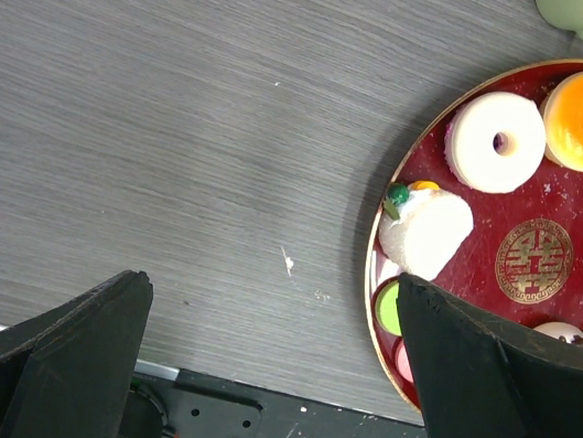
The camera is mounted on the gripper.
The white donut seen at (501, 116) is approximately 7.0 cm in width.
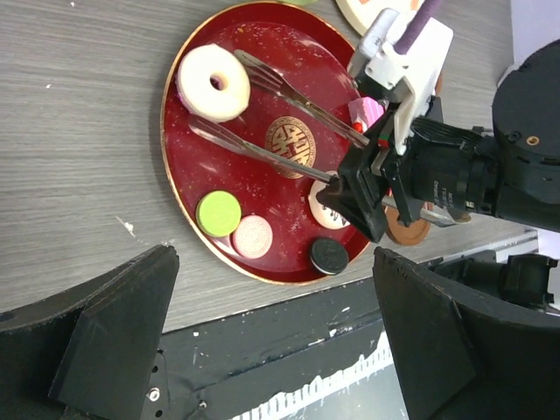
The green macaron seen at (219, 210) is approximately 4.4 cm in width.
